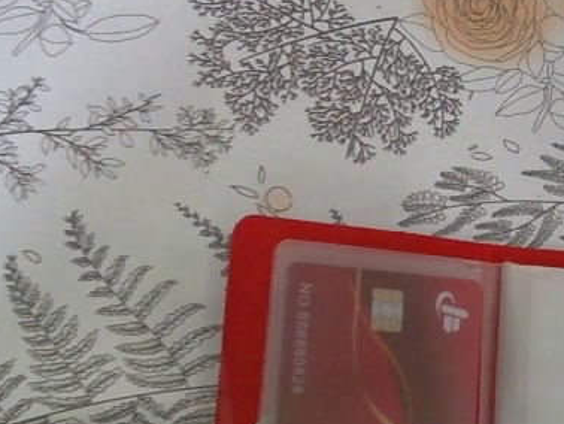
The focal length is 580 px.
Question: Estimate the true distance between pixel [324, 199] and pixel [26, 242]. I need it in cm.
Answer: distance from pixel [324, 199] to pixel [26, 242] is roughly 8.2 cm

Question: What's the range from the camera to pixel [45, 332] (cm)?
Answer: The distance from the camera to pixel [45, 332] is 15.4 cm.

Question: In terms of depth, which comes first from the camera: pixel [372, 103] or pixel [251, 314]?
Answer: Between pixel [251, 314] and pixel [372, 103], the nearer to the camera turns out to be pixel [251, 314].

